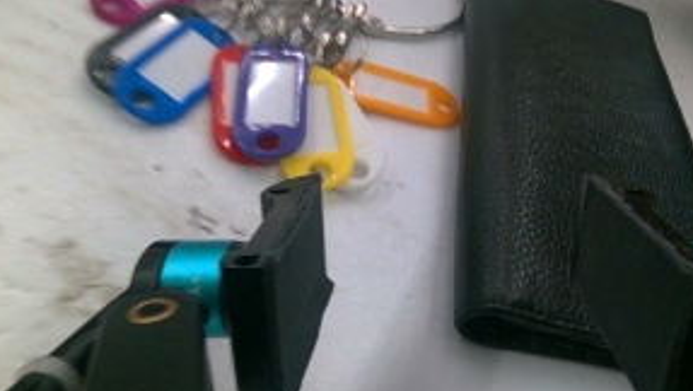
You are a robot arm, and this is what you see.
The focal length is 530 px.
The range from the camera to point (146, 153) is 155 millimeters.
Comparing point (636, 356) with point (129, 271), the nearer to the camera is point (636, 356).
The camera is separated from point (375, 44) by 210 millimeters.
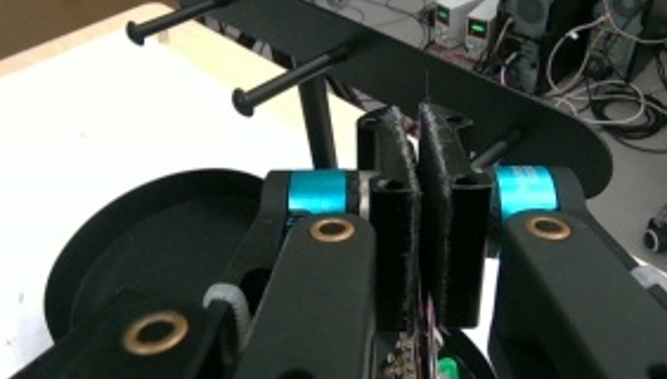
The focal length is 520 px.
The range from the camera to the peg rack at (341, 58) is 168 millimeters.
Comparing point (620, 8) with point (516, 193), the nearer to the camera is point (516, 193).
The camera is separated from point (630, 148) by 1332 millimeters.
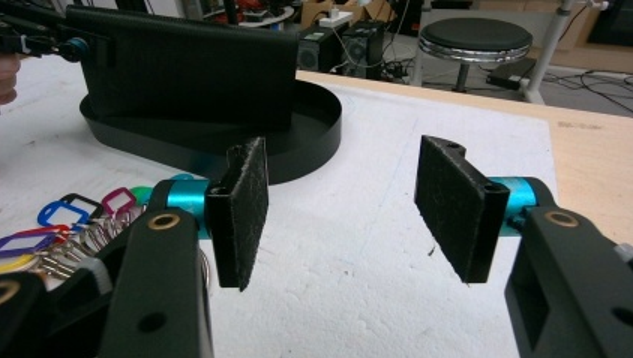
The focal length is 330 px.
The range from the camera to the wallet at (185, 68) is 300 millimeters.
Comparing point (161, 253) with point (425, 295), the nearer to the camera is point (161, 253).
The camera is separated from point (594, 264) by 59 millimeters.
